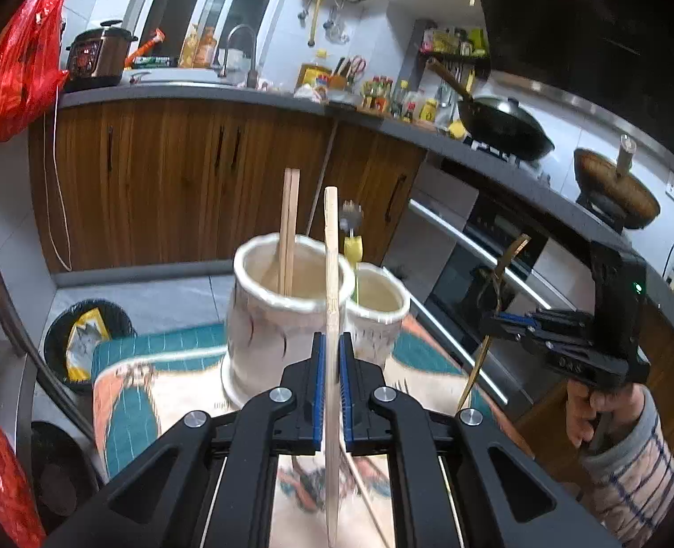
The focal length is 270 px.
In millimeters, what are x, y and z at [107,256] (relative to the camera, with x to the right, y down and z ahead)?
(-909, -72, 803)

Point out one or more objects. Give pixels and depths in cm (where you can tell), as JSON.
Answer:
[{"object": "black bin", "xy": [84, 336]}, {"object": "yellow-handled utensil", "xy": [352, 241], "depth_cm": 26.6}, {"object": "shorter white holder", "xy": [378, 318], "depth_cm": 22.7}, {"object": "single wooden chopstick", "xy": [331, 259], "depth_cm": 13.5}, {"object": "tall white ceramic holder", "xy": [262, 336], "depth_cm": 17.1}]

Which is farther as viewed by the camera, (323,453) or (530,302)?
(530,302)

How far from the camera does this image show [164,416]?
19.1 centimetres

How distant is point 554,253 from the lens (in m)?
0.408

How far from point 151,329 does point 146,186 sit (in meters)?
0.513

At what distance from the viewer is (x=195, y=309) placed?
3.182 feet

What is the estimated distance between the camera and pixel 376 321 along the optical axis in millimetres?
227

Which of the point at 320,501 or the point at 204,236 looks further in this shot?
the point at 204,236

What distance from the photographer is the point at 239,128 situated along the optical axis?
2.696 feet

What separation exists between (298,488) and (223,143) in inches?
38.63

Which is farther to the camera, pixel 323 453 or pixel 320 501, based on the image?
pixel 323 453

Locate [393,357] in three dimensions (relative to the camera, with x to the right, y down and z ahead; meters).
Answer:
(0.077, 0.112, 0.354)

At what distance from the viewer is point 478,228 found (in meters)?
0.559

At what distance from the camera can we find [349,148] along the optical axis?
3.057ft

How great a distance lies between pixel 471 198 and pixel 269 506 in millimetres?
655

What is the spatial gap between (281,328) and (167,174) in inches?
35.85

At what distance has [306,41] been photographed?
1107mm
